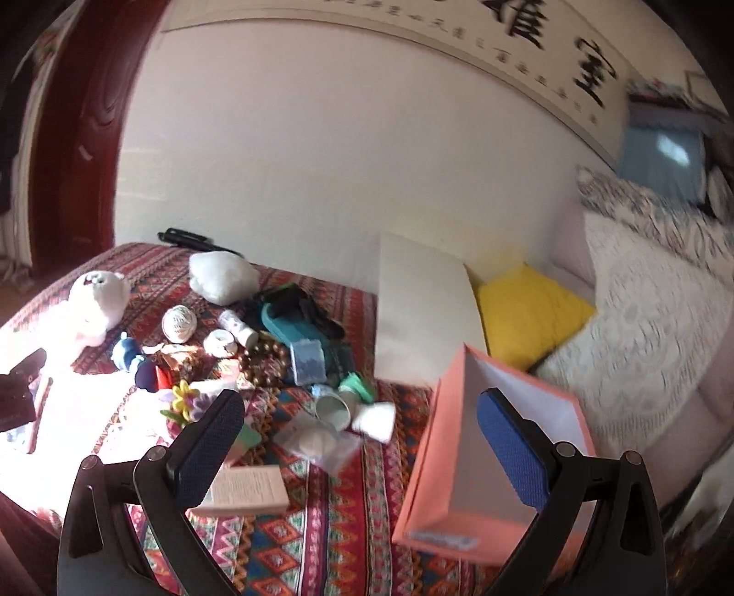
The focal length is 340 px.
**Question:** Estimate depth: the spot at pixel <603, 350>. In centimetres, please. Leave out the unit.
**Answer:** 69.9

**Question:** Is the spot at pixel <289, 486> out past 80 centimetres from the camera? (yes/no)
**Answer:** no

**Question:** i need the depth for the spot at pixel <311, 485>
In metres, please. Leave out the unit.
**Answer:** 0.387

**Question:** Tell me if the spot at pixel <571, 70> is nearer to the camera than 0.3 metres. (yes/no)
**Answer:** no

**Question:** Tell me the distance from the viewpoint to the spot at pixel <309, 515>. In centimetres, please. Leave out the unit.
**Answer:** 34.6

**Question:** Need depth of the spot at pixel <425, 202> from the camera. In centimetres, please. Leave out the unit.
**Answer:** 85.0

